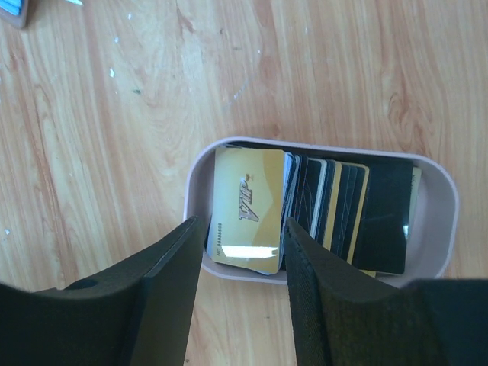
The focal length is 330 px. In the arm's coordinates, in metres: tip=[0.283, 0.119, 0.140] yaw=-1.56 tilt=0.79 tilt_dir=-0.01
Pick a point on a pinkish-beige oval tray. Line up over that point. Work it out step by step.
Pinkish-beige oval tray: pixel (431, 242)
Going straight down, the gripper lands at: (243, 199)
Offset right in the image ≈ 0.142 m
Offset up in the image ≈ -0.034 m
Image right, in the arm's axes = (cos(yaw), sin(yaw)) = (cos(-1.56), sin(-1.56)) = (0.011, -1.000)
Image up, in the arm's axes = (-sin(yaw), cos(yaw)) = (1.000, 0.011)
Move = offset right × image right + offset up × image up = 0.142 × (0.011, -1.000) + (-0.034) × (1.000, 0.011) = (-0.032, -0.142) m
Goal = tip + move = (0.283, 0.119) + (-0.032, -0.142) = (0.251, -0.023) m
Distance to move = √((-0.032)² + (-0.142)²) = 0.146 m
Lined up already (within 0.02 m)? 0.146 ≥ 0.02, so no
